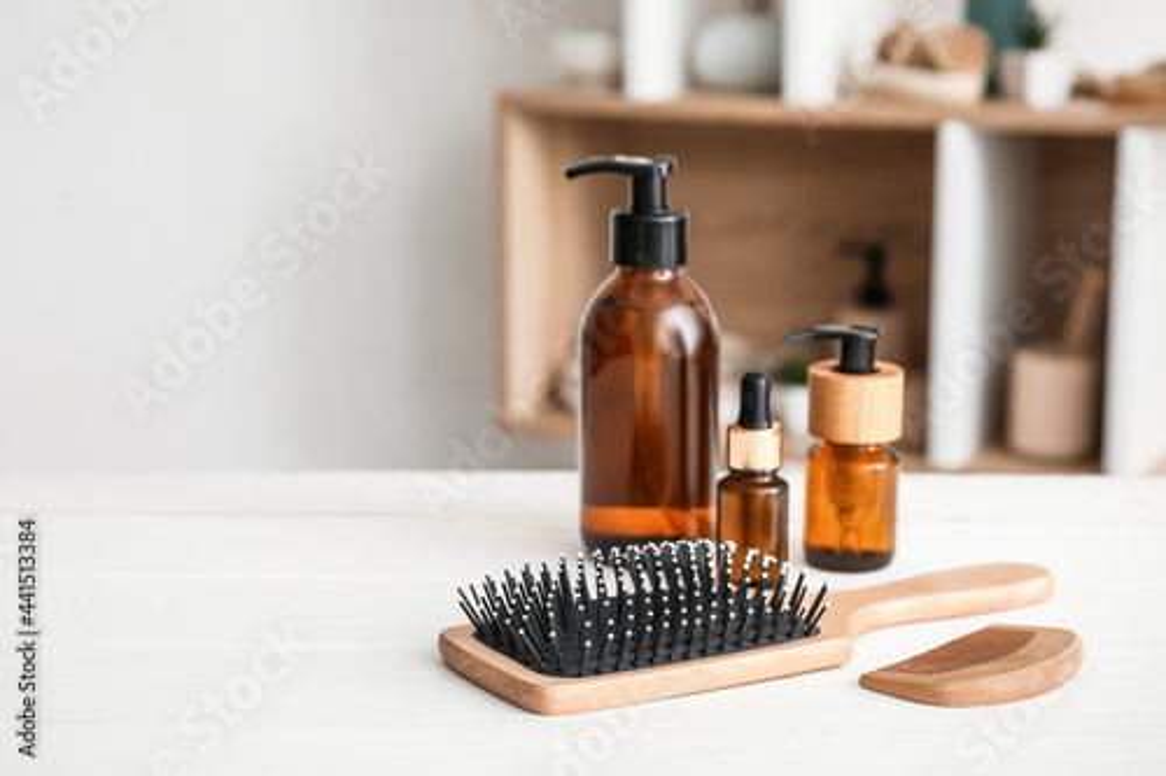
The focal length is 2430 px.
* **Euclidean the hair brush located at column 686, row 621–the pump bottle nozzle located at column 642, row 213:** 21 centimeters.
* **the wooden jar lid located at column 857, row 404 measured width:** 4 centimeters.
* **the amber glass pump bottle located at column 644, row 376 width:** 6 centimeters.
* **the pump bottle nozzle located at column 642, row 213 depth from viewpoint:** 109 centimeters.
* **the amber glass pump bottle located at column 644, row 376 size along longest axis:** 17 centimeters.
* **the hair brush major axis length:** 25 centimeters.
* **Euclidean distance the wooden jar lid located at column 857, row 404 to the amber glass pump bottle located at column 644, row 376:** 10 centimeters.
* **the pump bottle nozzle located at column 642, row 213 major axis length:** 5 centimeters.
